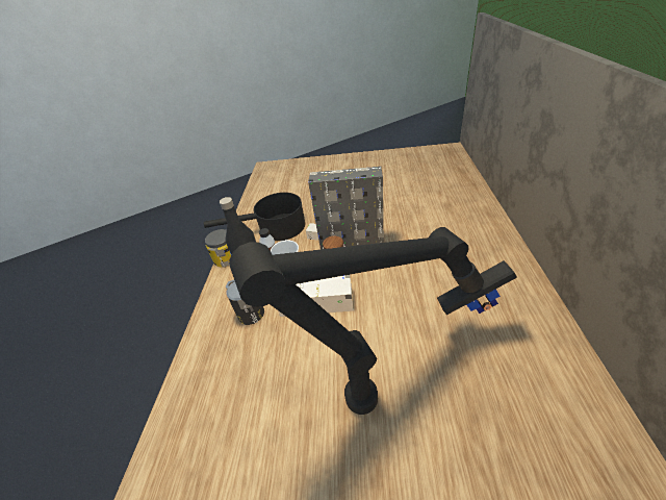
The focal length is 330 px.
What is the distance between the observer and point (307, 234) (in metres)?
1.14

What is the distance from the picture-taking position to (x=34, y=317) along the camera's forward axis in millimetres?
2191

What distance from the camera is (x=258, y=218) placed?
44.12 inches

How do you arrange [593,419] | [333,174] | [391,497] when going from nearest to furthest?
[391,497]
[593,419]
[333,174]

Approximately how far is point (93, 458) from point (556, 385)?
1840mm

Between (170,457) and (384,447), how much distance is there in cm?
43.0

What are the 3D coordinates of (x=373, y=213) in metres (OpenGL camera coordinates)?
(0.113, 0.104, -0.933)

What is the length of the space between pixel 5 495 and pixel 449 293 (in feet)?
6.61

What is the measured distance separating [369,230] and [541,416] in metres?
0.58

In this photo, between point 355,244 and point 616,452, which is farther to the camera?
point 355,244

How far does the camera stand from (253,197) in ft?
4.61

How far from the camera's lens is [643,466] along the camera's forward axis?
57.2 centimetres

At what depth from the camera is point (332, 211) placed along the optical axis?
936 millimetres

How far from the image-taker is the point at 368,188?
881 mm

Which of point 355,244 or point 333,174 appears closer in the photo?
point 333,174

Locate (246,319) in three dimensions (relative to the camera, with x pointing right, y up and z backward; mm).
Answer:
(-230, -183, -877)

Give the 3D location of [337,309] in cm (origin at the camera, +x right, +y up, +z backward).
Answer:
(1.3, -16.0, -89.0)

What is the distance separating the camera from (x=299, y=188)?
1.42 meters

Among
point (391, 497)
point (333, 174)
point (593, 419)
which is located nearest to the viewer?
point (391, 497)

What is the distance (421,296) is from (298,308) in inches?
21.88

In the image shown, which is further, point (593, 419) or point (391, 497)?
point (593, 419)

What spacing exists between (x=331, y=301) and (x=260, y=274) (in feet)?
1.72

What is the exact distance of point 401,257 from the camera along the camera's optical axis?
52.6 centimetres
